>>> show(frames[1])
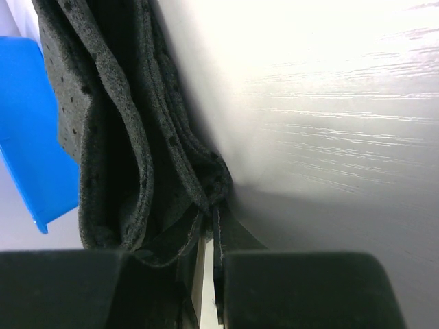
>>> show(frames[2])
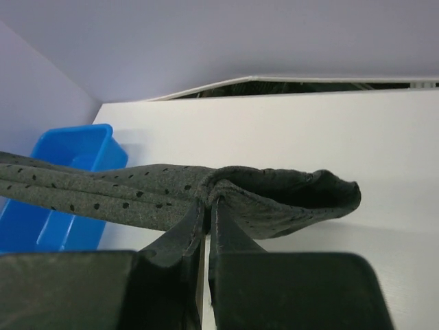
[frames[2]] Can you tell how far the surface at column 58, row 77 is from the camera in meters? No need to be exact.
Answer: 0.95
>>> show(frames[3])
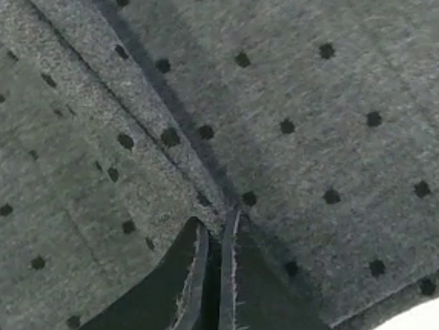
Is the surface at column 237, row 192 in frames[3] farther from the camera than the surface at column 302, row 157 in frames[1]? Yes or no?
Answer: Yes
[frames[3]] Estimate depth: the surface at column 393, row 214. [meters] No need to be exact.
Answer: 0.15
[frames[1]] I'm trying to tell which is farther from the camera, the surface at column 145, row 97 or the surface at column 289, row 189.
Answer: surface at column 145, row 97
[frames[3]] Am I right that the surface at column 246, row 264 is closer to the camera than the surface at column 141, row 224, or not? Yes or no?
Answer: Yes
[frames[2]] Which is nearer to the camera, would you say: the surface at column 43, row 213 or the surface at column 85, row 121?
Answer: surface at column 43, row 213
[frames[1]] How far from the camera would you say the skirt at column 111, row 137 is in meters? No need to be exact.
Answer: 0.14
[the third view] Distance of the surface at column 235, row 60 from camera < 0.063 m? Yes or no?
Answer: No
